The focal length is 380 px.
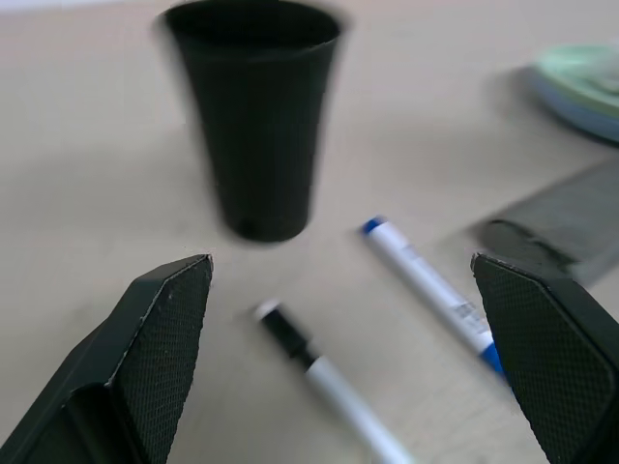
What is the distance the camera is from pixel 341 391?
0.522ft

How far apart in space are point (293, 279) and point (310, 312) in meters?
0.02

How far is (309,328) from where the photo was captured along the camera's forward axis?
181 millimetres

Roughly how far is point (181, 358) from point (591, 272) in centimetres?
20.4

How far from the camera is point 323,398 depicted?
15.8cm

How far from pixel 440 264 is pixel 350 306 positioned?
0.06 m

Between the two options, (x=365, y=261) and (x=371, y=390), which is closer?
(x=371, y=390)

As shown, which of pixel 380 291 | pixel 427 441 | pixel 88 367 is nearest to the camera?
pixel 88 367

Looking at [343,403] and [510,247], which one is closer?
[343,403]

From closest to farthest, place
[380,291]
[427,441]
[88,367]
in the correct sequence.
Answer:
[88,367] → [427,441] → [380,291]

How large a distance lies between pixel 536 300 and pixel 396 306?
12.2 cm

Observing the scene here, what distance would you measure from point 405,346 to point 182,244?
129mm

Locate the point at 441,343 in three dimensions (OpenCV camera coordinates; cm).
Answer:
(6.3, 5.2, 18.2)

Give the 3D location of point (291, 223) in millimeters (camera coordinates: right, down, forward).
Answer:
(-10, -6, 210)

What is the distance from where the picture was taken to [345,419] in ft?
0.50

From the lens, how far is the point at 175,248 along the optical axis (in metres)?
0.21

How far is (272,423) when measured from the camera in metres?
0.15

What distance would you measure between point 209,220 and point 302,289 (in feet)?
0.23

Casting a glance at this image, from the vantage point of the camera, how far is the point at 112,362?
58 mm

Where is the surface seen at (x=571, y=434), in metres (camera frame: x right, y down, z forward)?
(0.045, 0.034, 0.065)

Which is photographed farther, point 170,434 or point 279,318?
point 279,318

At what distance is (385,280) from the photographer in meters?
0.20

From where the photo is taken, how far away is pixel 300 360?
166mm
